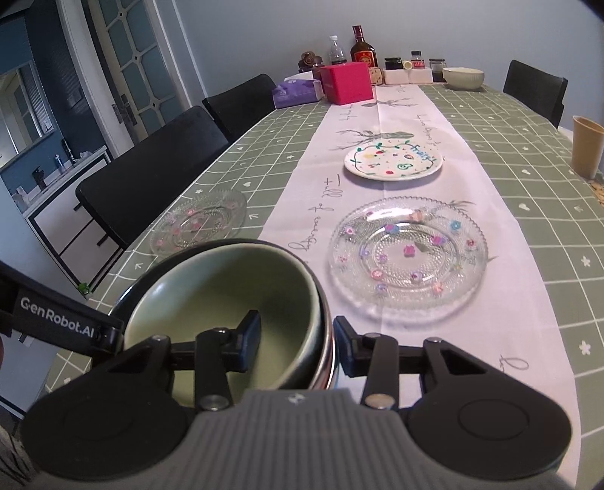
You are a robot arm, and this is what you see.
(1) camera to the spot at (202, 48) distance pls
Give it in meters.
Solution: 1.024
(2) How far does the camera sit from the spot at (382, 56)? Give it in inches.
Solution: 34.8
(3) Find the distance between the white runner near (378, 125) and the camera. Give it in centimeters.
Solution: 53.6
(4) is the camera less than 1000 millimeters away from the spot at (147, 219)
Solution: Yes
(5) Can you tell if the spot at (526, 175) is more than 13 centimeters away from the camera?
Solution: Yes
